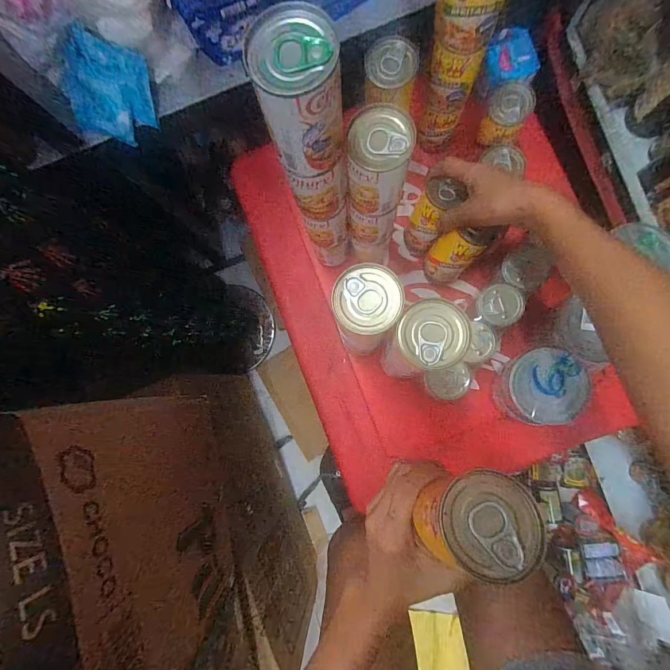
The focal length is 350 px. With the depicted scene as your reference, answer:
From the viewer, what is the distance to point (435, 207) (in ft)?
1.387

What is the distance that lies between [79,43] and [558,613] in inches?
32.47

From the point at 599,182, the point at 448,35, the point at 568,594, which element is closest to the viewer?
the point at 448,35

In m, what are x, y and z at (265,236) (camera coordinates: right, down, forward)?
(-0.097, -0.136, 0.492)

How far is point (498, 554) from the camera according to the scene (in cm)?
17.3

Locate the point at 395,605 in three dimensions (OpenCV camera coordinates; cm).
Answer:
(4.4, 20.1, 25.3)

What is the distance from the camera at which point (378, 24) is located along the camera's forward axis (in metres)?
0.482

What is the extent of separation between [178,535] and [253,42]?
18.18 inches

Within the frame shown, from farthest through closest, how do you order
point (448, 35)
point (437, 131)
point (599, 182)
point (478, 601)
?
point (599, 182), point (437, 131), point (478, 601), point (448, 35)

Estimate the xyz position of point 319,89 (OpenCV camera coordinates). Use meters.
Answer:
(-0.009, -0.135, 0.198)

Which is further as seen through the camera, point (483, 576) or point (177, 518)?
point (177, 518)

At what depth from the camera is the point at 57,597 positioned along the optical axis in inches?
9.41

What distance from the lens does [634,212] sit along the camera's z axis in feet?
1.721

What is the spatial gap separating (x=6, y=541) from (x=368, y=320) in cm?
28.4

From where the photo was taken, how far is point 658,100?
478 millimetres

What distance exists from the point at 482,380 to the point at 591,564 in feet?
2.381

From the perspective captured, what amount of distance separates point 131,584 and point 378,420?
1.058 ft

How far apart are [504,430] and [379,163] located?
37.4 centimetres

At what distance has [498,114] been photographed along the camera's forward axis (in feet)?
1.444

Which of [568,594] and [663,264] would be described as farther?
[568,594]

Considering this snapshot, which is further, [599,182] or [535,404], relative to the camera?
[599,182]

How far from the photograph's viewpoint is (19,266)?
0.292 m

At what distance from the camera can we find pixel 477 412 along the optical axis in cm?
47.5
